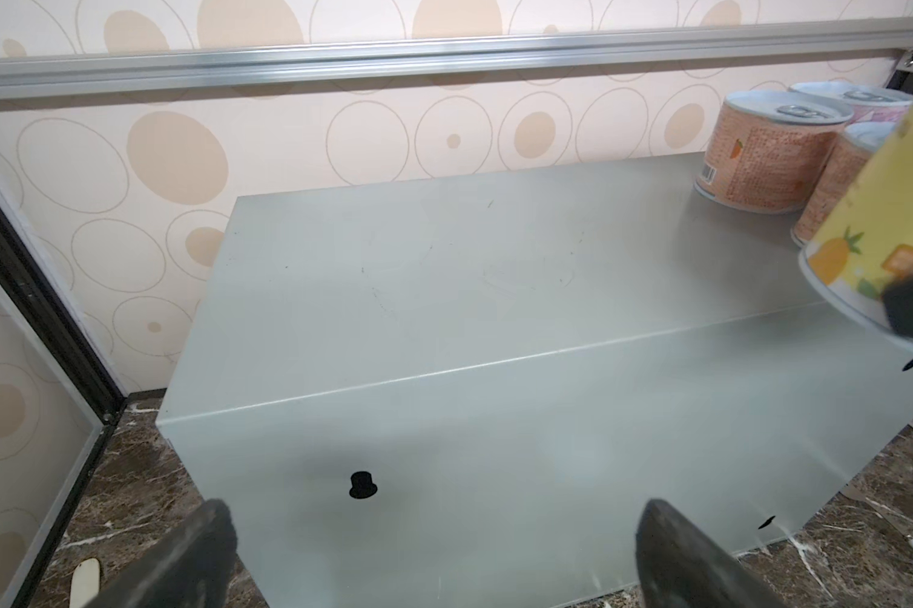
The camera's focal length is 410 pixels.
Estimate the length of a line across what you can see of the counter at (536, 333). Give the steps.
Actual size ~ 39.7 cm
Edge pixels: (488, 173), (615, 590)
Apparent size = sqrt((615 - 488)**2 + (590 - 173)**2) = 436 px
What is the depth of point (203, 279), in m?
0.574
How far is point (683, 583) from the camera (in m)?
0.078
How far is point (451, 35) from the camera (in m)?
0.462
